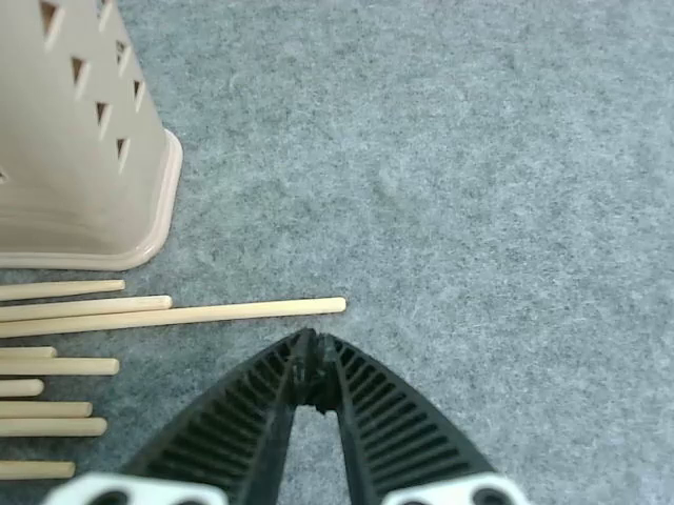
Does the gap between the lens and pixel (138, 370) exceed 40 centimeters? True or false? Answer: false
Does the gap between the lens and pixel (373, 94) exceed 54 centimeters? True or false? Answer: false
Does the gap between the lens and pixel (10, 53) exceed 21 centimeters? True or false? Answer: false
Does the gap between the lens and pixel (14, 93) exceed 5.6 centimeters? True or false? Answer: true
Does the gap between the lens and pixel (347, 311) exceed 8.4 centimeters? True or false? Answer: true
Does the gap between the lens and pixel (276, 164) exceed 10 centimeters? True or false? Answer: true
